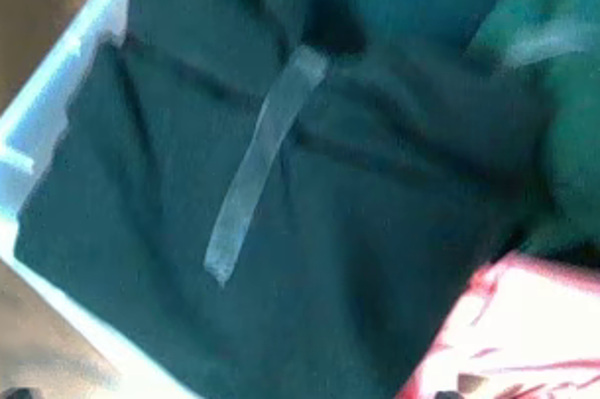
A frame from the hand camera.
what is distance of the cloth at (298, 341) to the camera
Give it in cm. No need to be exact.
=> Its depth is about 22 cm.
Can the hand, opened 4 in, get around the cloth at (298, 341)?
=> no
